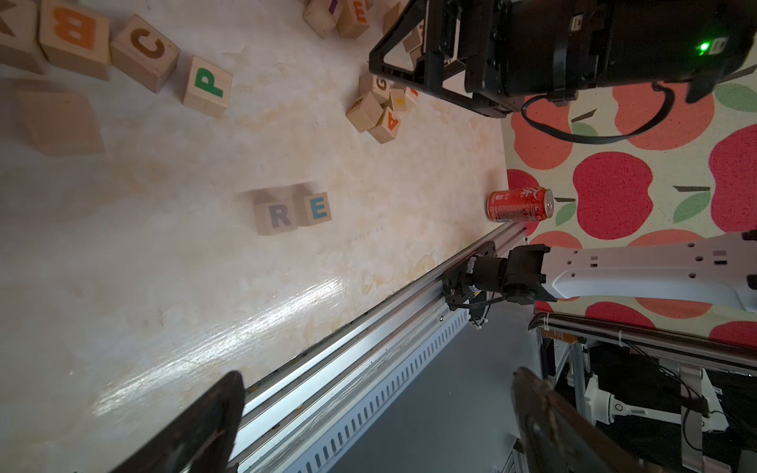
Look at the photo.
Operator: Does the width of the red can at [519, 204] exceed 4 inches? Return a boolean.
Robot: False
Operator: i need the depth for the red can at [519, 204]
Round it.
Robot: Somewhere near 53 centimeters.
